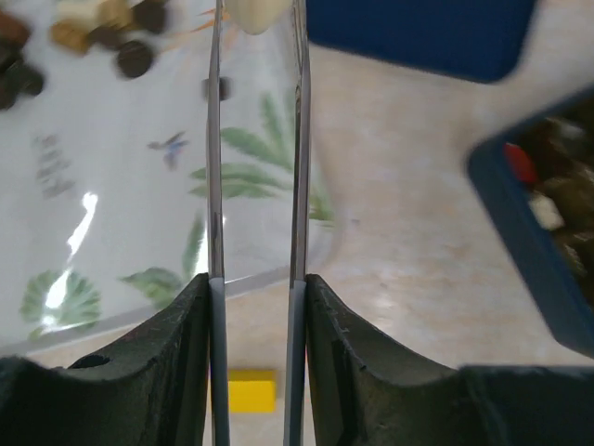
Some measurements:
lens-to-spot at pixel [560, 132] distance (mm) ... 309
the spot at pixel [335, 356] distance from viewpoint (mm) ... 83
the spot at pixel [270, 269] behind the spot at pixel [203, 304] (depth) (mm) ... 216
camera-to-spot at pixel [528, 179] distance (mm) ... 317
